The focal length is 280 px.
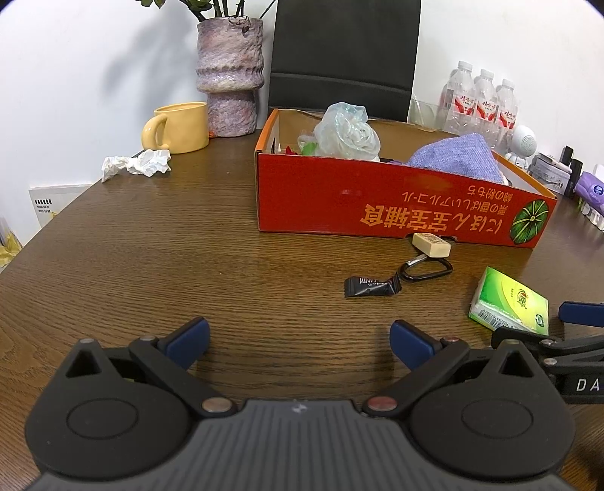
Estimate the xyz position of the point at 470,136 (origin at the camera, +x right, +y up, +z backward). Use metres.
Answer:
(0.208, 0.143, -0.277)

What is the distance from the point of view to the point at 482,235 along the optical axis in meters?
0.248

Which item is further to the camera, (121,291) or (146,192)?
(146,192)

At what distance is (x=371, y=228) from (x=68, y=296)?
265 millimetres

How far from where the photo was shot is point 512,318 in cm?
15.0

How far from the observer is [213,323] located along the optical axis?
0.540 feet

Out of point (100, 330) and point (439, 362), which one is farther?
point (100, 330)

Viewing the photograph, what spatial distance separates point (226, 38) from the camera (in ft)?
1.227

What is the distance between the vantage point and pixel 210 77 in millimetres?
420

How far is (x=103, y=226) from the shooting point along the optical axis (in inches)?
9.60

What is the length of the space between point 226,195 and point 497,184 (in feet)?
0.916

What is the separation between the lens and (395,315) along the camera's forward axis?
0.179 meters

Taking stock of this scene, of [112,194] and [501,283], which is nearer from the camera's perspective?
[501,283]

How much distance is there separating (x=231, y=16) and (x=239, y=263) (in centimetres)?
44.8

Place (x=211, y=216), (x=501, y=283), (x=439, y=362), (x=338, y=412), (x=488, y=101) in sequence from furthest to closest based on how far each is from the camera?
(x=488, y=101), (x=211, y=216), (x=501, y=283), (x=439, y=362), (x=338, y=412)

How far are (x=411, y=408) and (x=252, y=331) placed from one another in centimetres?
11.8

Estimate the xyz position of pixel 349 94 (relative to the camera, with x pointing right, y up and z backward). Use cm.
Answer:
(8.7, 28.3, -44.3)

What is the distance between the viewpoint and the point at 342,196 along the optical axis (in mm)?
222

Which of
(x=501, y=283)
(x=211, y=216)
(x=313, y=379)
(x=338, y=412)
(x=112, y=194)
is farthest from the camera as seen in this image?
(x=112, y=194)

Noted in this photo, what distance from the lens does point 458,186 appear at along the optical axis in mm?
213

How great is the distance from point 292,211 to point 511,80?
691 mm

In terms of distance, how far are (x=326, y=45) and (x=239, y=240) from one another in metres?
0.397

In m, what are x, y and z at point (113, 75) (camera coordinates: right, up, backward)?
(-0.485, 0.460, -0.499)
